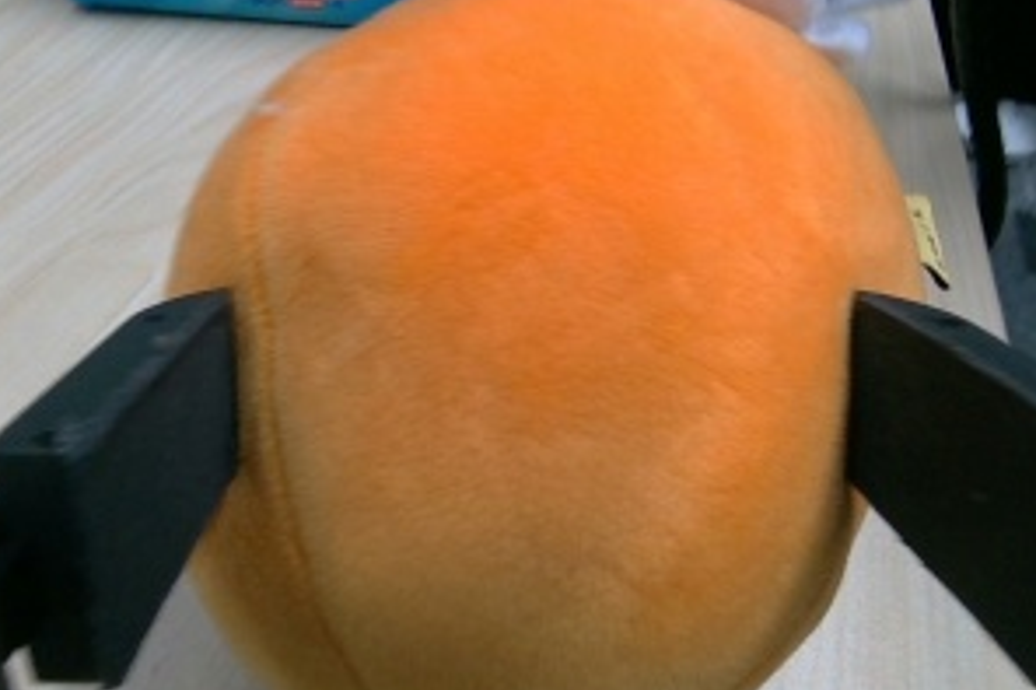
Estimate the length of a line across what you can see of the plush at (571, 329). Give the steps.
Physical span ≈ 7.0 cm
Edges: (239, 329), (845, 329)
Span in pixels = 845 - 239 = 606 px
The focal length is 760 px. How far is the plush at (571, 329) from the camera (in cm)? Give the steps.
Distance from the camera = focal length · physical span / span in pixels = 760 · 7.0 / 606 = 8.8 cm
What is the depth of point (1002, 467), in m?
0.068
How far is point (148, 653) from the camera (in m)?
0.139
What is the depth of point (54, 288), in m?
0.200
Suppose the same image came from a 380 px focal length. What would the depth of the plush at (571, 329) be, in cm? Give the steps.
Distance from the camera = focal length · physical span / span in pixels = 380 · 7.0 / 606 = 4.4 cm
